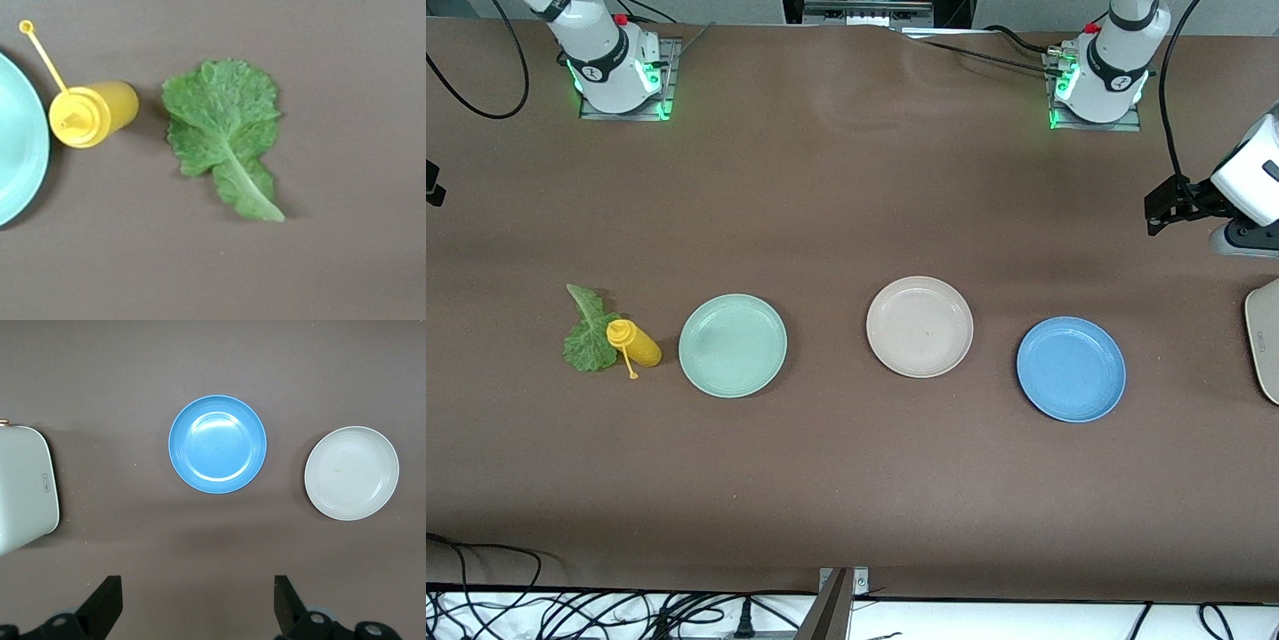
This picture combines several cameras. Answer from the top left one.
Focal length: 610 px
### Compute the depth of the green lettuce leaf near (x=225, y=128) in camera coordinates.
59.1 centimetres or so.

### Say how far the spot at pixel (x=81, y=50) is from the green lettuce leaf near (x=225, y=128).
16.2 centimetres or so.

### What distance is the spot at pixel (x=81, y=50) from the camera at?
The camera is 60.9 centimetres from the spot at pixel (x=81, y=50).

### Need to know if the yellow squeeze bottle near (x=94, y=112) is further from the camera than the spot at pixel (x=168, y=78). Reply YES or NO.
NO.

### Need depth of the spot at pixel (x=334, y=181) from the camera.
About 61.6 centimetres.

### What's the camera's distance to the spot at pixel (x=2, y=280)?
65.2 centimetres, roughly.

